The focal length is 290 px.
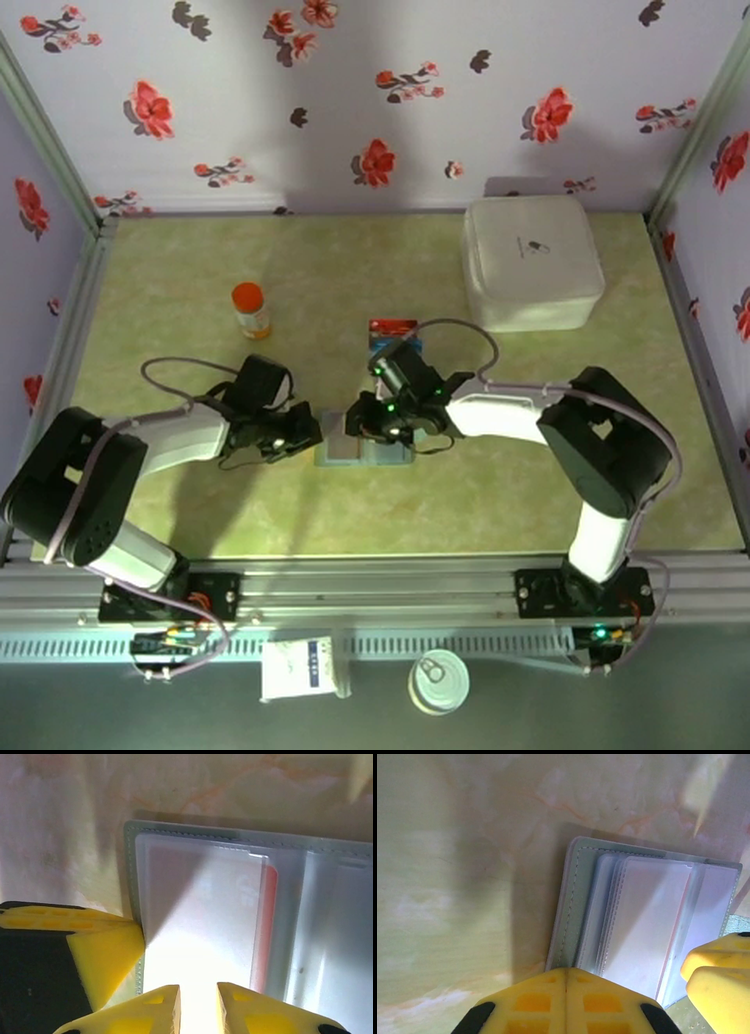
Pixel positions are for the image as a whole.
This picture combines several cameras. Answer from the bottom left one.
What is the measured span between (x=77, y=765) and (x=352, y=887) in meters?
0.148

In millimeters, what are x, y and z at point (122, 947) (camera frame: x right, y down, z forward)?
(-29, 24, 131)

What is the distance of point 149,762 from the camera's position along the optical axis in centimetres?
12.0

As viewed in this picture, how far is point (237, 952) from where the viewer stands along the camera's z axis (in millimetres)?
101

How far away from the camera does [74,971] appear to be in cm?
11.3

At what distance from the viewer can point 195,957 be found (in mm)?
116

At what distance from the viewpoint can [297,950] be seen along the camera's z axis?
8.9 cm

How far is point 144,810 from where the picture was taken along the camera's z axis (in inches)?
5.08

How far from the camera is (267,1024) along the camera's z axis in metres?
0.072

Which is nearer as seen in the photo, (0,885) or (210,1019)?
(210,1019)

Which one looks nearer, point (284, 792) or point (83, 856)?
point (284, 792)

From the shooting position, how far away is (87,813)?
0.159 m

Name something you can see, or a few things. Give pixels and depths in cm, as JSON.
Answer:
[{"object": "red-orange credit card", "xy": [270, 907], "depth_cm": 8.8}]

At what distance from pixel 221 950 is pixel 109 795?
0.311 feet

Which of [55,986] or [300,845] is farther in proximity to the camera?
[55,986]

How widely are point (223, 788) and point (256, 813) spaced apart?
0.053 feet

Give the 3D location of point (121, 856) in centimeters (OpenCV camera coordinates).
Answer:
(-3.3, -1.9, 14.8)
